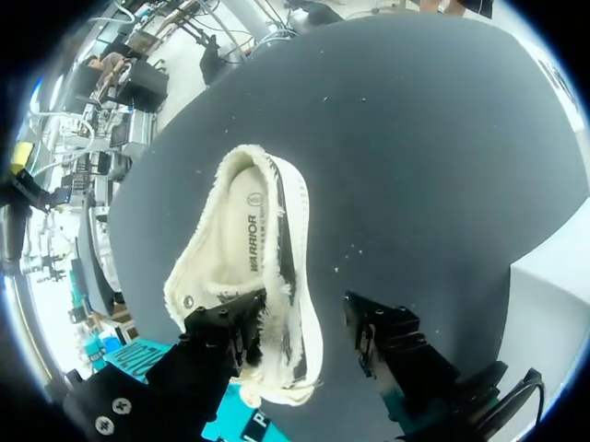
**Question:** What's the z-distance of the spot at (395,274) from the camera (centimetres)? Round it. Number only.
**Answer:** 16

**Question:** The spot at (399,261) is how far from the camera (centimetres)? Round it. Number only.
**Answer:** 16

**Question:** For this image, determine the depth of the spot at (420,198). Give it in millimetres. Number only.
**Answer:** 146

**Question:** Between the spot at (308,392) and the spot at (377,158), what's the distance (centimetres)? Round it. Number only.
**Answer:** 23

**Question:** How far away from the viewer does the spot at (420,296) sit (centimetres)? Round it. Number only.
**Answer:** 15

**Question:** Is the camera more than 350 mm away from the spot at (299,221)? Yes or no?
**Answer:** no

